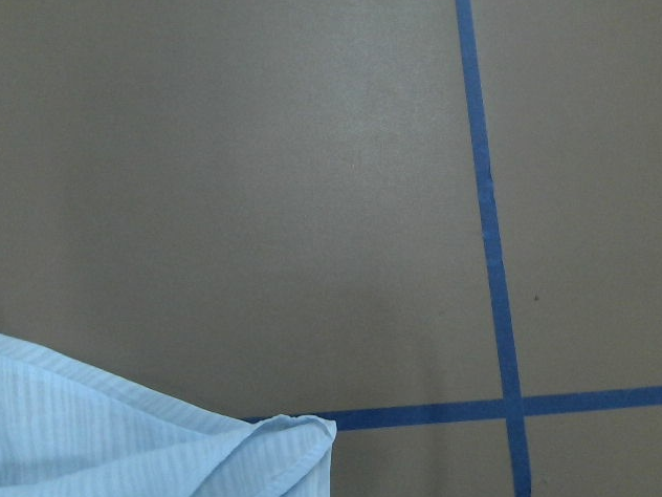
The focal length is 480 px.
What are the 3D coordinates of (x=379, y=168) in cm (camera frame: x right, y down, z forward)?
(2.8, -4.7, 28.1)

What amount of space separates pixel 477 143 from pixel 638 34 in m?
0.136

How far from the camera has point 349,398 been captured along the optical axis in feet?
0.834

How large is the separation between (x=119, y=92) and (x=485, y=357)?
25.6 cm

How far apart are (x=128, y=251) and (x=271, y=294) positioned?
0.267 feet

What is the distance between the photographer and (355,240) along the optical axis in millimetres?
272

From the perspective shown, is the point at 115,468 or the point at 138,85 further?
the point at 138,85

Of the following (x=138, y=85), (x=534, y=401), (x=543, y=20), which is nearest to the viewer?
(x=534, y=401)

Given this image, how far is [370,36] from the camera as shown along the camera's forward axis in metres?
0.299

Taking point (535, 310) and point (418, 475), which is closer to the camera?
point (418, 475)

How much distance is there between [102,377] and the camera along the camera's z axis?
24.6 cm

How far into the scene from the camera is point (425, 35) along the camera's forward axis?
0.301 metres

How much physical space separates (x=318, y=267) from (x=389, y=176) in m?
0.067

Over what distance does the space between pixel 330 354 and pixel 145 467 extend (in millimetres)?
106

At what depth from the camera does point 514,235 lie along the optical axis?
278 millimetres

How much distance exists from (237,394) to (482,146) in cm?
19.8

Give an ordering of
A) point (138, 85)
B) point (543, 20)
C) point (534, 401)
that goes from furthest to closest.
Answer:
point (543, 20), point (138, 85), point (534, 401)

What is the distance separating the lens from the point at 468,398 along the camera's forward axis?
25.8 centimetres

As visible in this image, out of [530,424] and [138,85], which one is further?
[138,85]

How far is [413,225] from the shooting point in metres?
0.275

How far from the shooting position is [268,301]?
0.262 meters

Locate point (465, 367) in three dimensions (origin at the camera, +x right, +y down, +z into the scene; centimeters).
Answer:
(7.2, 6.4, 26.1)

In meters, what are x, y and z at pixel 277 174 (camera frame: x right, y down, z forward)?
(-0.031, -0.042, 0.277)
